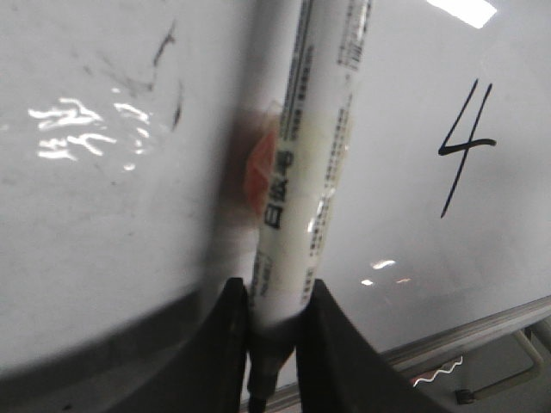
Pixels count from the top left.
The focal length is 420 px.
The spot at [117, 323] lies at roughly eleven centimetres from the camera.
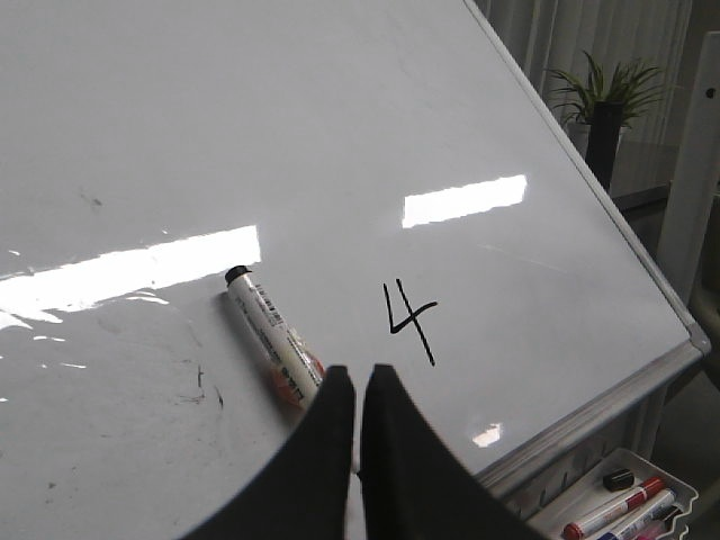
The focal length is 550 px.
The spot at [50, 219] lies at roughly twenty-eight centimetres from the camera.
